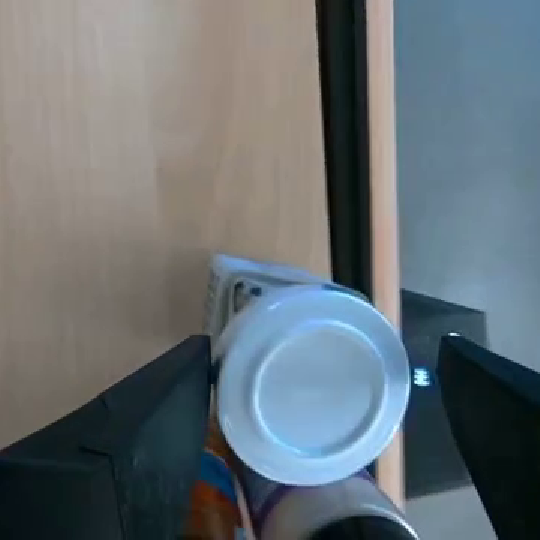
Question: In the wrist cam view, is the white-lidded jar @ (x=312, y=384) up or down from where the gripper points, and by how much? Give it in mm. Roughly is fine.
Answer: down 4 millimeters

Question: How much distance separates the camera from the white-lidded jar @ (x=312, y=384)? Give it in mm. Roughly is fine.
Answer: 104 millimeters

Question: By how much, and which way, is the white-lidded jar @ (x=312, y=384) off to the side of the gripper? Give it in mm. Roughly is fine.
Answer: left 3 millimeters

